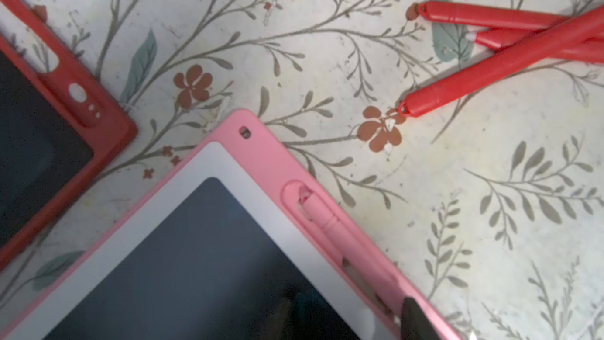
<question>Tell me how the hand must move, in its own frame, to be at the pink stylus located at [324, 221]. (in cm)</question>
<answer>Left by 0.7 cm, up by 1.8 cm, forward by 2.0 cm.</answer>
